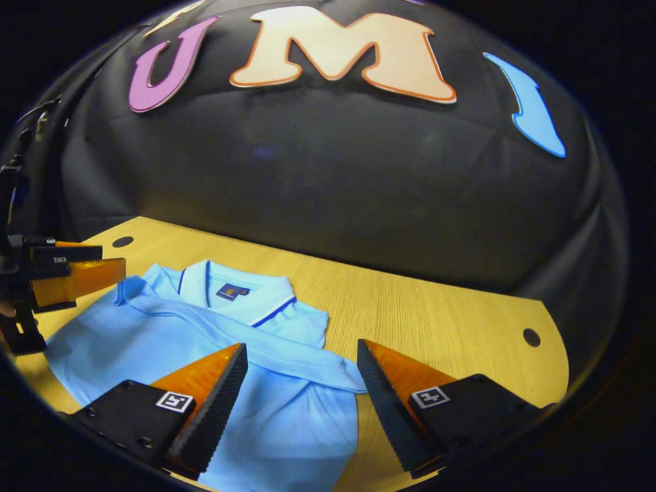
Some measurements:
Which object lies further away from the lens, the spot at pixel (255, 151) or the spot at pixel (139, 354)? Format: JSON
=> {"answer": "spot at pixel (255, 151)"}
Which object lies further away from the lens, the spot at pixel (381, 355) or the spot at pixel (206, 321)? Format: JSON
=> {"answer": "spot at pixel (206, 321)"}
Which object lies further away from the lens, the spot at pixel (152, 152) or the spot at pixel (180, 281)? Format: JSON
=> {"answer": "spot at pixel (152, 152)"}
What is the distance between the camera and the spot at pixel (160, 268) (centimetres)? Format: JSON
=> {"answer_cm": 27.8}
